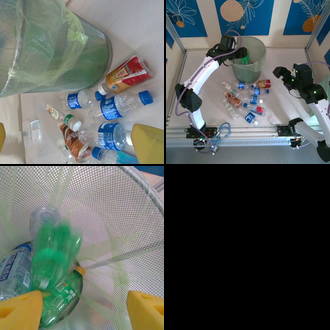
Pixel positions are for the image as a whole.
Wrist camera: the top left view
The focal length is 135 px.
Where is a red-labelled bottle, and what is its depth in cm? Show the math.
Location: (127, 75)
Endpoints: (117, 67), (129, 87)
Apparent span = √((129 − 117)² + (87 − 67)²) = 23 px
Actual span ≈ 5.5 cm
Distance = focal length × actual span ÷ apparent span = 135 × 5.5 ÷ 23 = 32.3 cm
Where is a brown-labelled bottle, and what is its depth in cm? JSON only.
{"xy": [72, 141], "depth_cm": 41.1}
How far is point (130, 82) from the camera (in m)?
0.300
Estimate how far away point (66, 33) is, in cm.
24.4
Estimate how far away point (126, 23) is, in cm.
37.2
